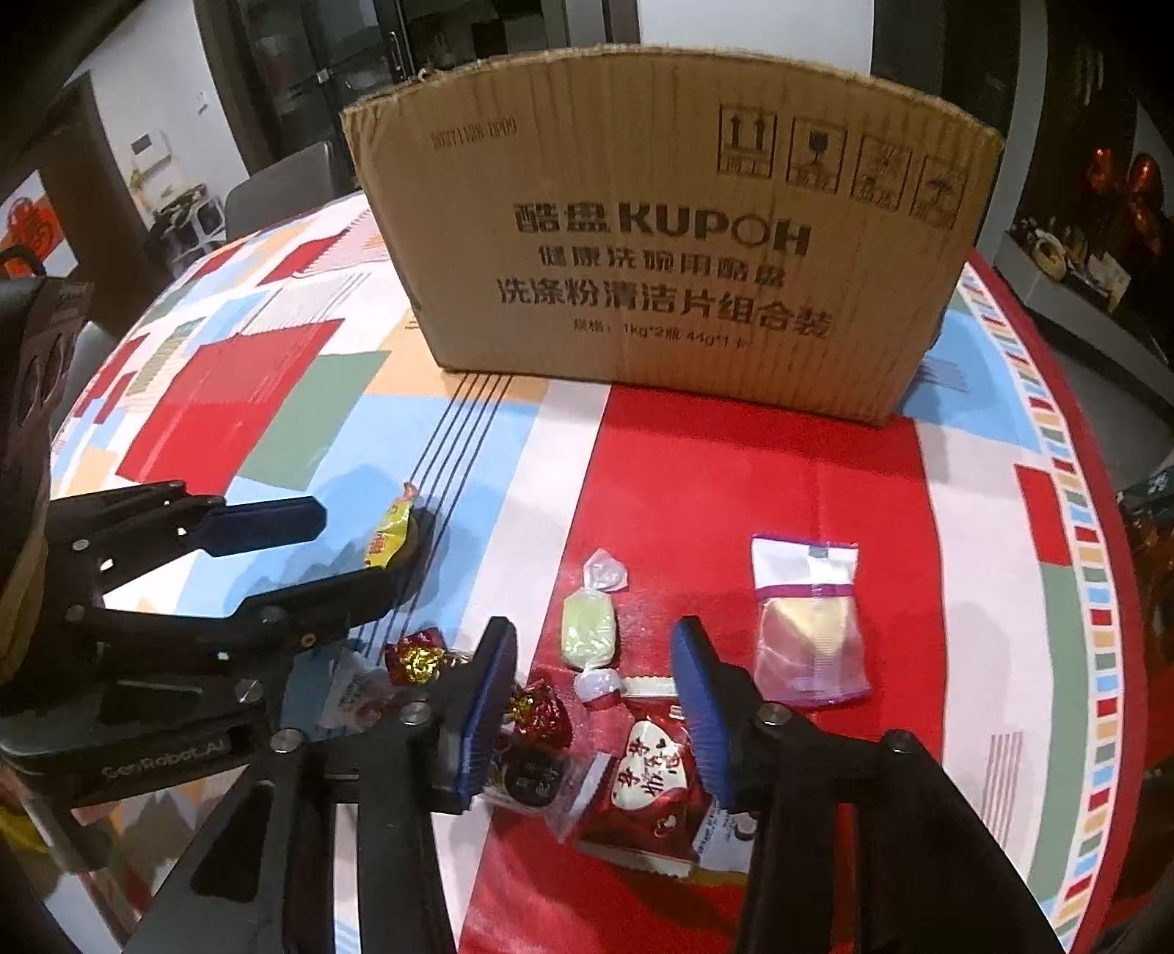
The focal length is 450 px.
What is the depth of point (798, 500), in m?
0.17
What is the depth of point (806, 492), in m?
0.17
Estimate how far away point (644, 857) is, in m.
0.10
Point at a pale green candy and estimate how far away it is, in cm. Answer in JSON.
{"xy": [588, 617], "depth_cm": 14.6}
